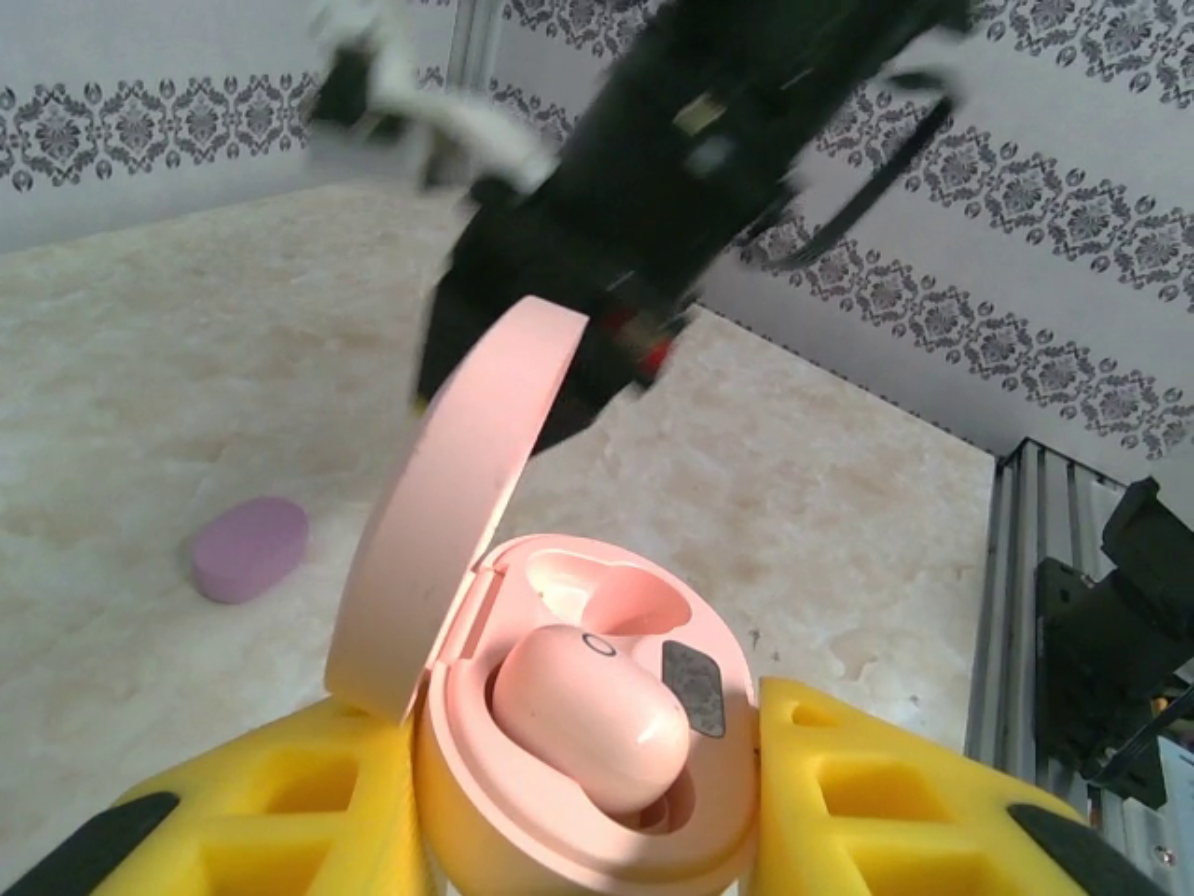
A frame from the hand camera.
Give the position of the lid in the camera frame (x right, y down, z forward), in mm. [-11, 5, 66]
